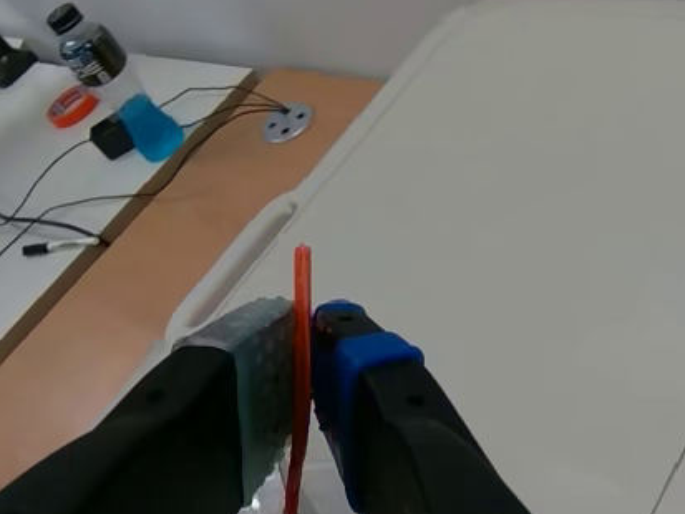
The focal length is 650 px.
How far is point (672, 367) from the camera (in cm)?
27.1
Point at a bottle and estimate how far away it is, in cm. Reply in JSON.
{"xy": [90, 48], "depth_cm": 78.2}
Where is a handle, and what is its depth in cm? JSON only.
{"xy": [271, 221], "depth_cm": 42.4}
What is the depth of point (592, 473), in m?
0.259
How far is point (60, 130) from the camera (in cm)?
107.3
